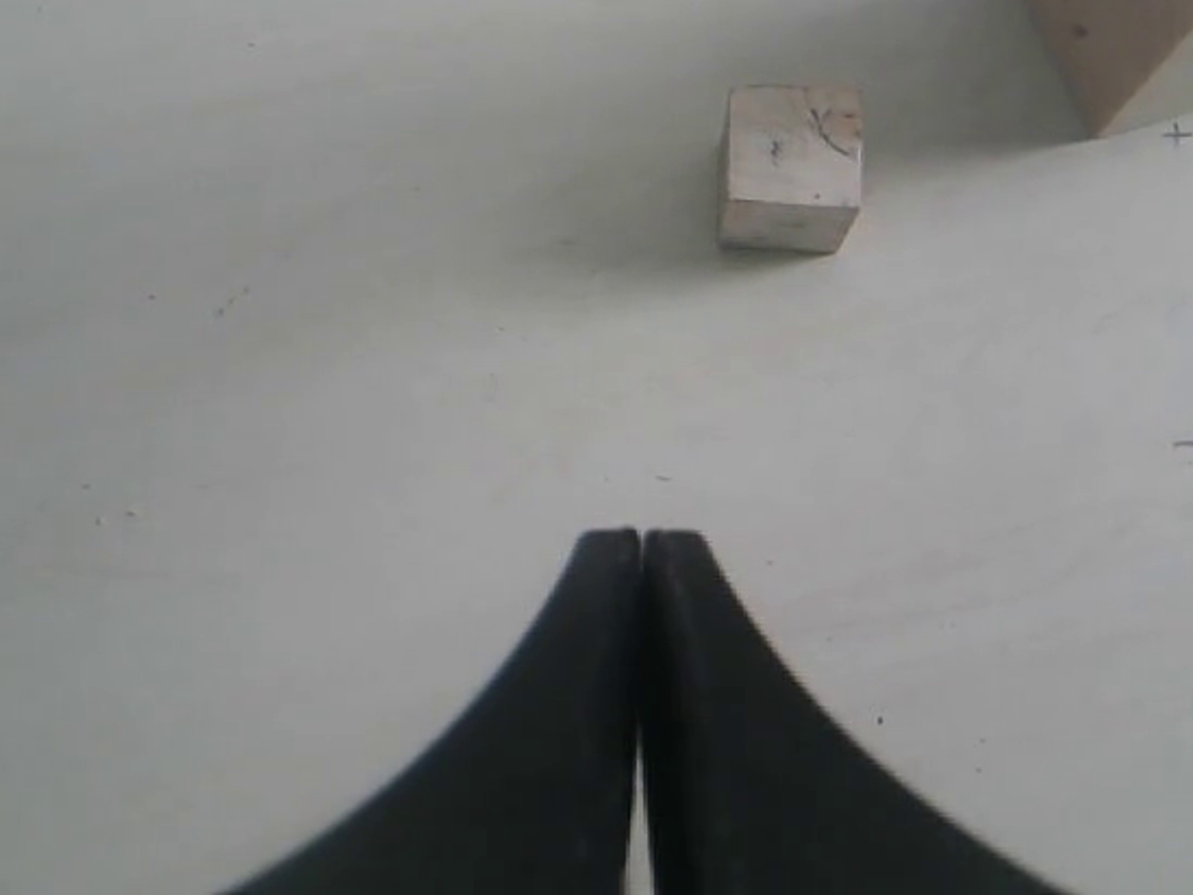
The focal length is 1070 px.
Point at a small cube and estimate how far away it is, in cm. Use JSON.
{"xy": [796, 168], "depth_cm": 31.8}
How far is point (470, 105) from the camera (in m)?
0.37
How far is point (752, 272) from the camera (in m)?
0.35
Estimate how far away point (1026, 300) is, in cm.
34.5
